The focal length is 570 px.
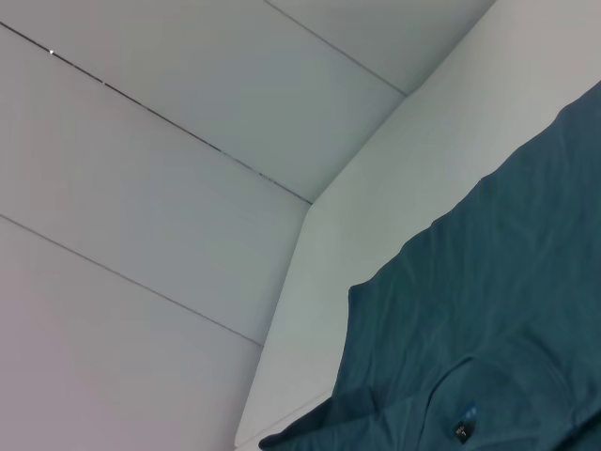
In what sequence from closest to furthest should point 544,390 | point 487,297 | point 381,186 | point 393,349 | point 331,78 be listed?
point 544,390 → point 487,297 → point 393,349 → point 381,186 → point 331,78

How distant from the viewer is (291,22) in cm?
102.1

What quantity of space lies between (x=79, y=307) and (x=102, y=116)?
409 mm

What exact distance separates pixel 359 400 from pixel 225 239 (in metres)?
0.62

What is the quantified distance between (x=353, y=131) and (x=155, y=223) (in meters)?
0.44

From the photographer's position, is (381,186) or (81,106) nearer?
(381,186)

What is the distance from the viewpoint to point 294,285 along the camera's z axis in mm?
1138

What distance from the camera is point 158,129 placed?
3.992 ft

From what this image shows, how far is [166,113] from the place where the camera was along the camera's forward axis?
1200 millimetres

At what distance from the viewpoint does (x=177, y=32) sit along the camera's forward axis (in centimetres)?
107.0

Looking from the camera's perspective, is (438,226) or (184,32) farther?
(184,32)

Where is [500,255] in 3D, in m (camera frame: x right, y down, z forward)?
(0.180, 0.024, 0.531)

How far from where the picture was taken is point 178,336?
1.06 meters

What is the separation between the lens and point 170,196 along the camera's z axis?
117.2 centimetres

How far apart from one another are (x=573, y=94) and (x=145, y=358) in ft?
2.61

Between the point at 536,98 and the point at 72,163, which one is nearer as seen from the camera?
the point at 536,98

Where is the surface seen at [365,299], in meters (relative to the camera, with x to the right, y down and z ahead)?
(0.079, 0.094, 0.754)

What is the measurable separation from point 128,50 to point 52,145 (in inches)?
9.21

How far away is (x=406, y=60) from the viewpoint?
3.424ft

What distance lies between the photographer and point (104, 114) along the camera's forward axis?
3.856ft

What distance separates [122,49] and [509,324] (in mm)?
930

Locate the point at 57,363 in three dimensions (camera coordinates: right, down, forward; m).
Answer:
(-0.407, 0.221, 0.943)

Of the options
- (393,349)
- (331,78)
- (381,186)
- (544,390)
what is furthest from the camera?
(331,78)
